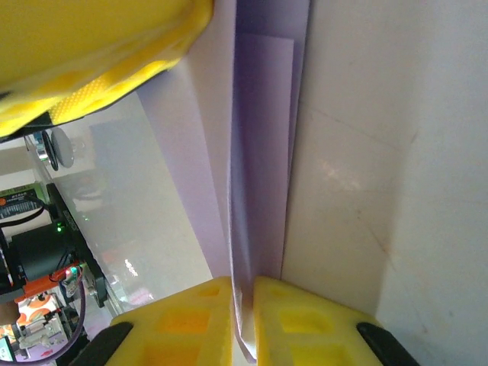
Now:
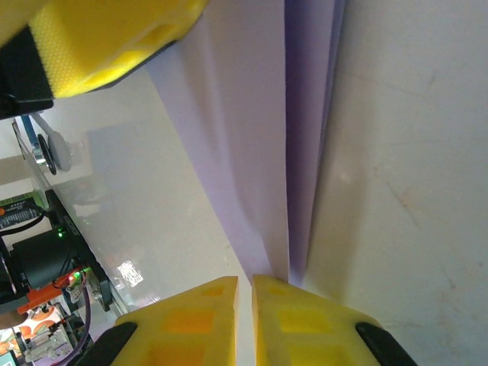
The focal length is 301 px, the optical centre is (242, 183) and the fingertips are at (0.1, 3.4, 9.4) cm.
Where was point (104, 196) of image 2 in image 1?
[105, 192]
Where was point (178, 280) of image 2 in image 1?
[172, 281]
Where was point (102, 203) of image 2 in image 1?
[102, 199]
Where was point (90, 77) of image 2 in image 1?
[87, 104]
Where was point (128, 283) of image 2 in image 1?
[123, 281]
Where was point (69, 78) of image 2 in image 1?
[67, 107]
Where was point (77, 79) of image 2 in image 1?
[75, 107]
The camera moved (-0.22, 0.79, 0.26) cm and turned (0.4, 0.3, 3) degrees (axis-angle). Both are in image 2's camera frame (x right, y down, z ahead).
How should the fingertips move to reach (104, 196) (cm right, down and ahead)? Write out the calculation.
Match in image 1: (105, 192)
Lens distortion: small
With the camera's turn undone = (105, 192) rotated by (-0.4, -0.3, -3) degrees = (104, 201)
Parallax in y = 201 - 196 = 5 px, too small to triangulate
Estimated depth: about 22.4 cm
Right of the camera = (x - centre x) * depth / focal length = (104 - 242) * 22.4 / 301 = -10.3 cm
Down from the camera = (y - centre y) * depth / focal length = (196 - 183) * 22.4 / 301 = 1.0 cm
Offset = (right, down, depth) - fingertips = (-10.3, 1.0, 22.4) - (0.1, 3.4, 9.4) = (-10.4, -2.4, 13.0) cm
Between the fingers? no
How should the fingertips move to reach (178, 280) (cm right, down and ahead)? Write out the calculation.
Match in image 1: (172, 281)
Lens distortion: small
With the camera's turn undone = (172, 281) rotated by (-0.4, -0.3, -3) degrees = (175, 287)
Parallax in y = 287 - 280 = 7 px, too small to triangulate
Estimated depth: about 16.4 cm
Right of the camera = (x - centre x) * depth / focal length = (178 - 242) * 16.4 / 301 = -3.5 cm
Down from the camera = (y - centre y) * depth / focal length = (280 - 183) * 16.4 / 301 = 5.3 cm
Offset = (right, down, depth) - fingertips = (-3.5, 5.3, 16.4) - (0.1, 3.4, 9.4) = (-3.6, 1.9, 7.0) cm
Between the fingers? no
